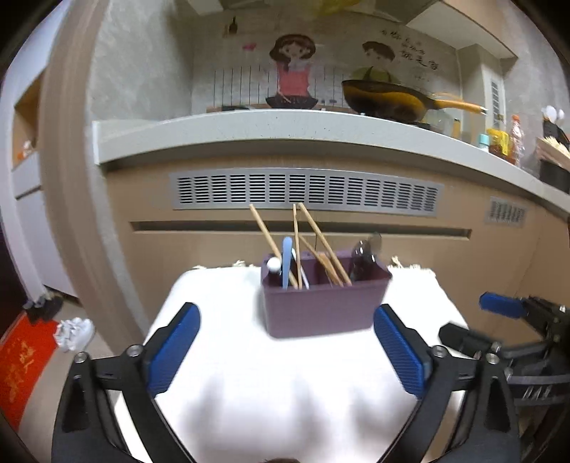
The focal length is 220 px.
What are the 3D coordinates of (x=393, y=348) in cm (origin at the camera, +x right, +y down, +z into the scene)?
(5.1, 5.1, 8.6)

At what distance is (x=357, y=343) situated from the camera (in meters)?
0.303

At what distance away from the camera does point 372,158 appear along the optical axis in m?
0.374

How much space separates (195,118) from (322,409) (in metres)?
0.481

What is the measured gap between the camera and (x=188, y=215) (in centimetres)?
42.7

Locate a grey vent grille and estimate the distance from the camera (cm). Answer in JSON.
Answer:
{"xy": [306, 190], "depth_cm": 40.4}

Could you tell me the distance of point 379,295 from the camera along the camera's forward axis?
0.292 metres

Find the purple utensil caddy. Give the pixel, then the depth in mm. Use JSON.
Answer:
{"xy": [324, 306], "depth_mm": 287}

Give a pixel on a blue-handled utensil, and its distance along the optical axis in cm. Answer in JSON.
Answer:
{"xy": [287, 261], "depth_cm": 32.0}

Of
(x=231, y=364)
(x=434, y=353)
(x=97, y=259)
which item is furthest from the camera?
(x=97, y=259)

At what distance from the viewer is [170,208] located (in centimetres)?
42.0

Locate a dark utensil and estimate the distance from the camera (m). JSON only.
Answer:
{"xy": [363, 254], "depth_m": 0.333}

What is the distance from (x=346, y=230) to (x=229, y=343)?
12.37 inches

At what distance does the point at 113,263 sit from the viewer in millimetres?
429

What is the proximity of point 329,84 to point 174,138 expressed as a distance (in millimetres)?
749

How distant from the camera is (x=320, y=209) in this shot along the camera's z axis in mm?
421

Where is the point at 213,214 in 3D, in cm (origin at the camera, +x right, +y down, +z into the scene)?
(-14.6, -5.2, 42.6)

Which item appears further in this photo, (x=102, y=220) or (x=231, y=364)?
(x=102, y=220)

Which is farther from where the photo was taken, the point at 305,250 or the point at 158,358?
the point at 305,250

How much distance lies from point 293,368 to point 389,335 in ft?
0.724

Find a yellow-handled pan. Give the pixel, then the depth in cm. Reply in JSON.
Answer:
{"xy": [388, 99], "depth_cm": 47.1}

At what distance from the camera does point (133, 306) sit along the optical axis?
50.0 cm
